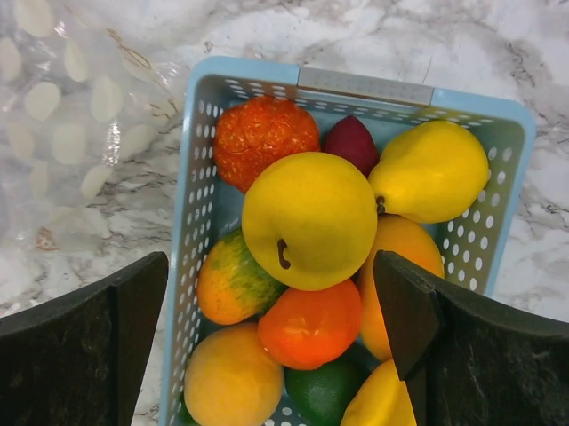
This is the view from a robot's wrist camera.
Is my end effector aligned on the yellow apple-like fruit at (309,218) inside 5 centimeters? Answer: yep
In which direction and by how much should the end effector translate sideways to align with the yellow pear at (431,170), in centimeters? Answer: right: 10
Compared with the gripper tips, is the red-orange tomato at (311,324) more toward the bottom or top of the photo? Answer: bottom
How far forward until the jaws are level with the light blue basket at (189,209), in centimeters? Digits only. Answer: 7
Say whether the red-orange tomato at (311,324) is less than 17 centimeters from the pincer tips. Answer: yep
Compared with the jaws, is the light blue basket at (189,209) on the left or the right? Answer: left
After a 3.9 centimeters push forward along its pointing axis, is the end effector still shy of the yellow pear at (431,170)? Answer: yep
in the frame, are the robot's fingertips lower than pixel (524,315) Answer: nope
